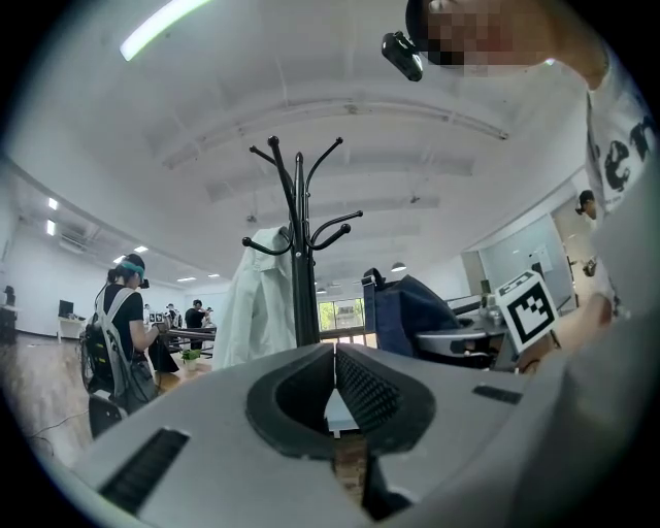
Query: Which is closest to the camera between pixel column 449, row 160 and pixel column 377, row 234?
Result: Pixel column 449, row 160
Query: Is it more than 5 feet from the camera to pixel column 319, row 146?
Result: Yes
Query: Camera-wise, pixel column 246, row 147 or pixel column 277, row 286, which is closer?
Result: Pixel column 277, row 286
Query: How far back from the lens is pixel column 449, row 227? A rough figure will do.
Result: 13 feet
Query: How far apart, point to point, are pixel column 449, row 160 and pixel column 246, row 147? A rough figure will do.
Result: 12 feet
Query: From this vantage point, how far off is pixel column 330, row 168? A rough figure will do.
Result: 8 feet
